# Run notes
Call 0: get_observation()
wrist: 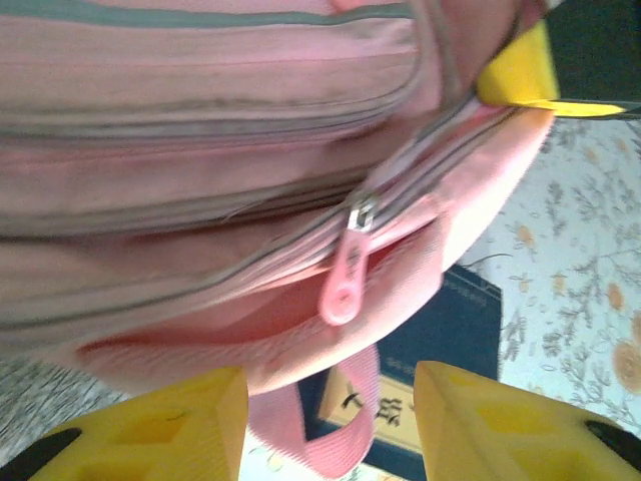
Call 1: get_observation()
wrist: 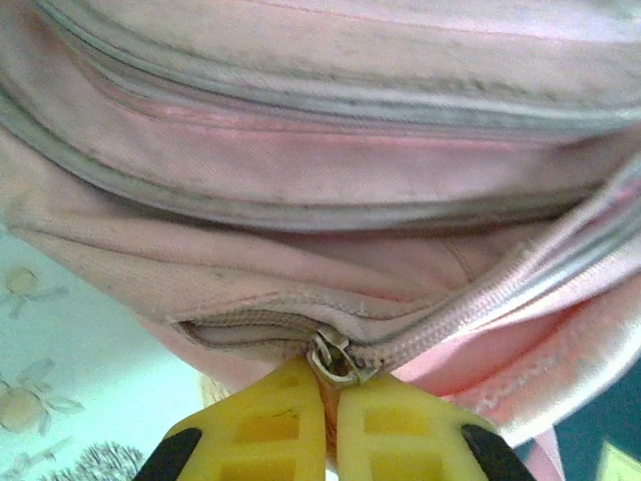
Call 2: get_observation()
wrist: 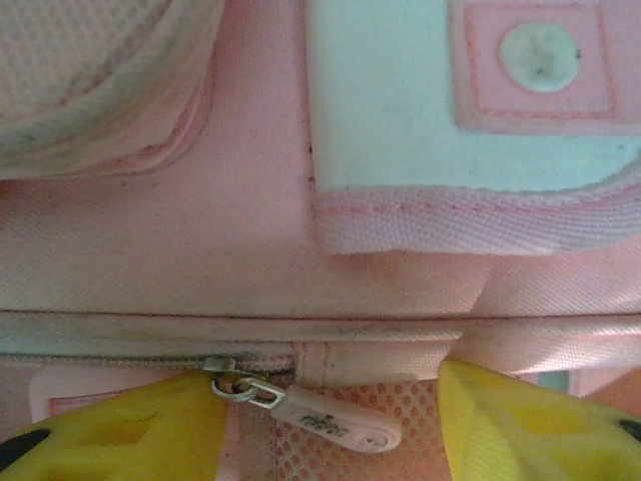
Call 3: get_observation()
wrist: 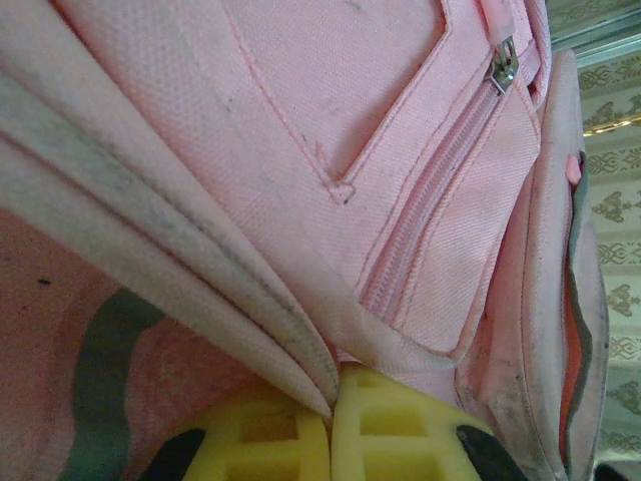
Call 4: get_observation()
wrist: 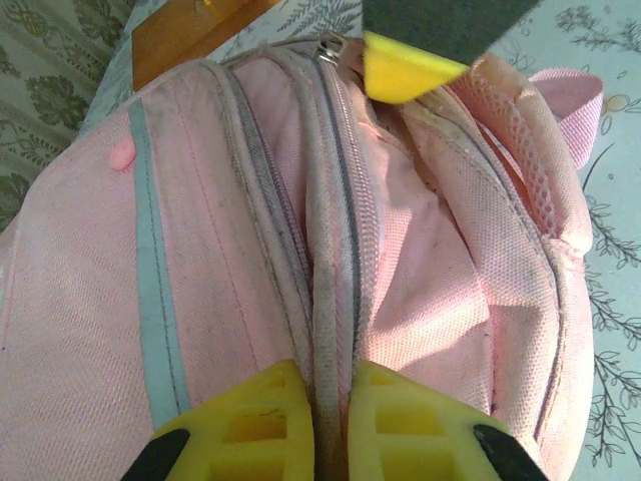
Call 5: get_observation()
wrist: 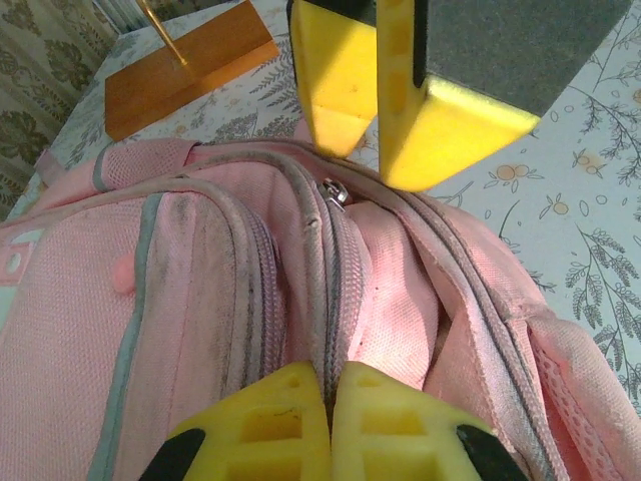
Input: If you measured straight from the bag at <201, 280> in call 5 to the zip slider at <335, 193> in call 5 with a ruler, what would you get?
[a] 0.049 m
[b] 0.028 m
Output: a
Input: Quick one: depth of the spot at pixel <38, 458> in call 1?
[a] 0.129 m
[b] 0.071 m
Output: a
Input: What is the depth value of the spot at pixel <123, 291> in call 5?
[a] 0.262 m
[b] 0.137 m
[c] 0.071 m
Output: b
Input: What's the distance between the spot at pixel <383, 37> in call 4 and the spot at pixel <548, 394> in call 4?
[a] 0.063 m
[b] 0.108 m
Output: b
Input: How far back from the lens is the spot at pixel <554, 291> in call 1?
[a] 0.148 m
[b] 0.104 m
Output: b
